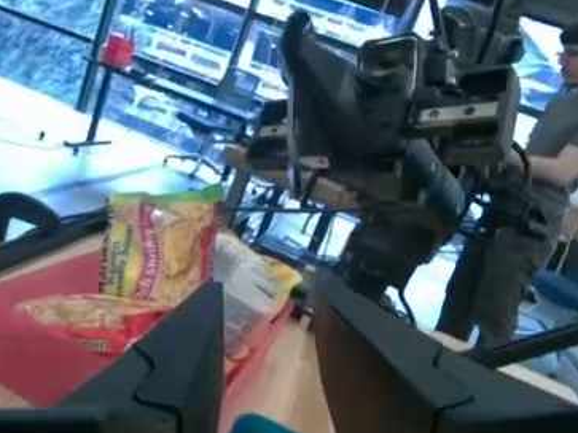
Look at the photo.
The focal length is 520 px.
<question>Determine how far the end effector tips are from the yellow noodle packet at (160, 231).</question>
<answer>about 0.346 meters</answer>
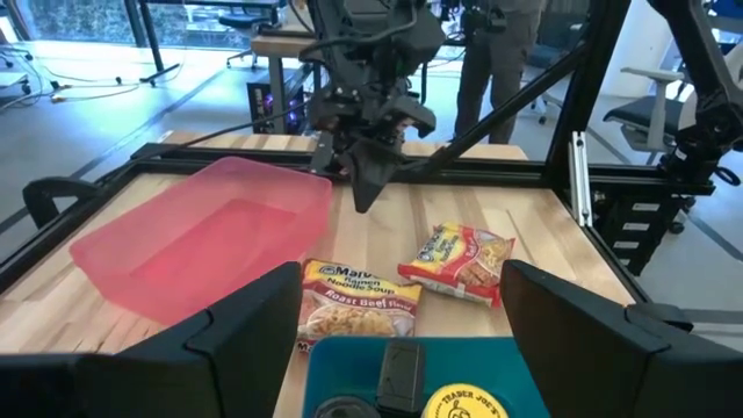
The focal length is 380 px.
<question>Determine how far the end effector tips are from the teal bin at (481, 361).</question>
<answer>about 0.248 meters</answer>
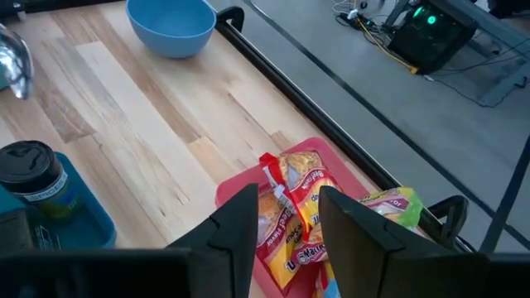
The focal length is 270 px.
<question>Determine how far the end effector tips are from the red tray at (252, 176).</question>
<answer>about 0.233 meters</answer>
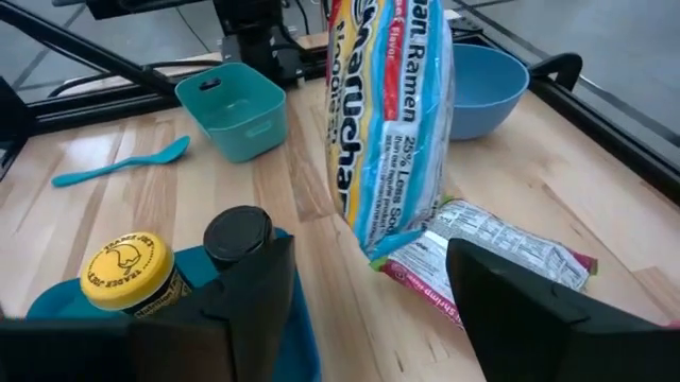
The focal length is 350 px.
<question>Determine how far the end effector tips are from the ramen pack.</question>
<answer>about 0.068 meters</answer>
